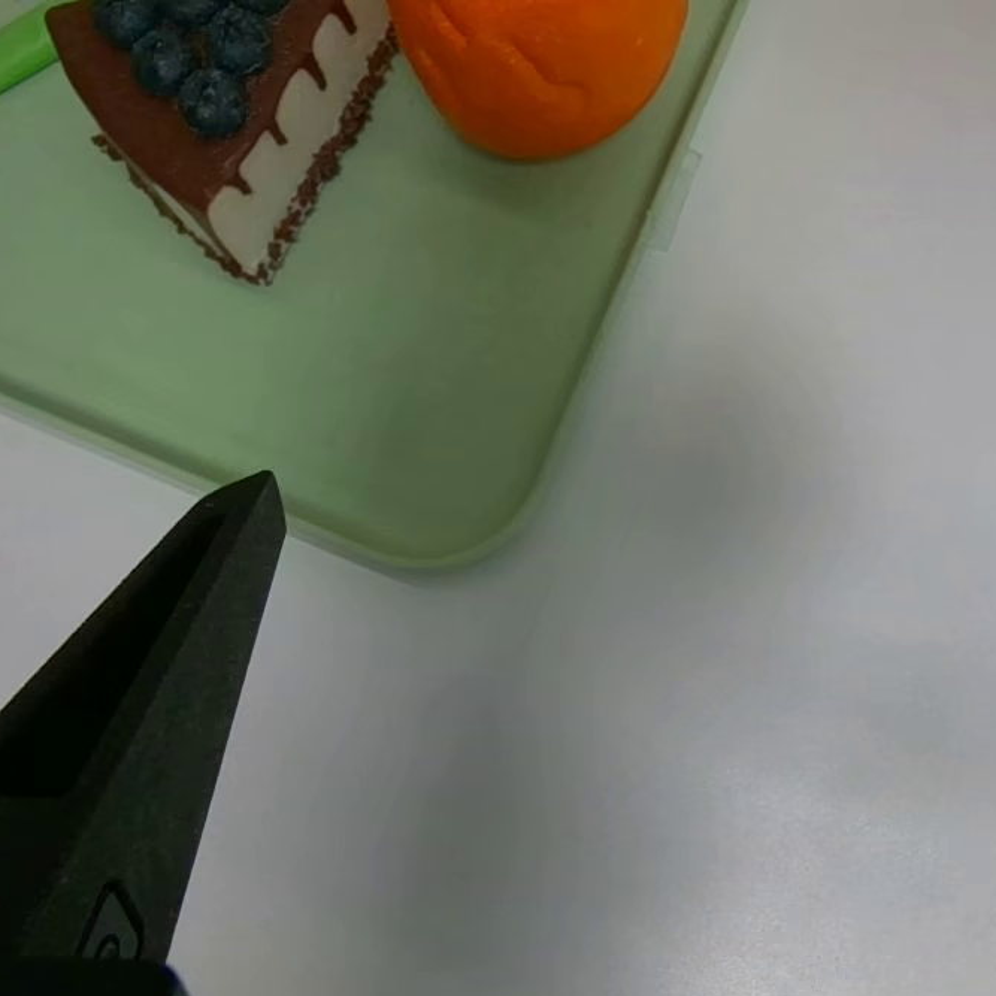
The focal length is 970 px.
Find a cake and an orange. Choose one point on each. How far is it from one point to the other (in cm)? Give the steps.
Cake: pixel (224, 84), depth ≈ 22.8 cm
Orange: pixel (542, 69), depth ≈ 21.9 cm
Gap in the image plane ≈ 7.6 cm
Depth gap = 22.8 − 21.9 = 0.9 cm
Straight-line distance = √(gap in the image plane² + depth gap²) = √(7.6² + 0.9²) = 7.7 cm
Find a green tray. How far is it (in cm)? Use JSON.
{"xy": [377, 378], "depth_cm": 27.1}
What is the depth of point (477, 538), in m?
0.265
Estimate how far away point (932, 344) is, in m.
0.265
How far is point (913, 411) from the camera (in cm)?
26.4
